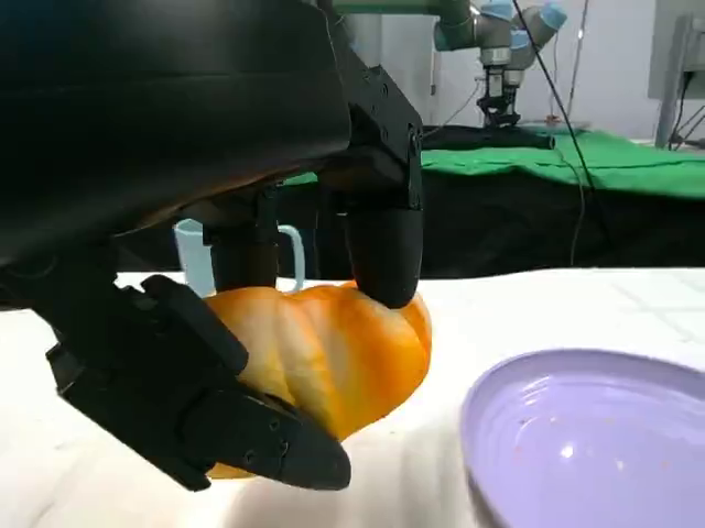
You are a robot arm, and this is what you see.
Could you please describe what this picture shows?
A black robotic hand is gripping a puffy orange and yellow object over a white table, with a purple plate to the right and a light blue mug behind.
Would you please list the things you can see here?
I can see a black robotic hand, an orange and yellow object, a purple plate, a light blue mug, a white table, green cloth and robotic equipment in the background.
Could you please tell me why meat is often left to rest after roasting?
Resting helps the meat keep more of its juices when it is sliced.
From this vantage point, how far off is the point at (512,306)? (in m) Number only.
0.444
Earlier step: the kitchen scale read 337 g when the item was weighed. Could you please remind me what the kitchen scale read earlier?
The kitchen scale read 337 g.
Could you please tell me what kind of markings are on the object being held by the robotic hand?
Paler, yellowish streaks on orange
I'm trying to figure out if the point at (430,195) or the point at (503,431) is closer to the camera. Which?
point at (503,431)
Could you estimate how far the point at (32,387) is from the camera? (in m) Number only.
0.307
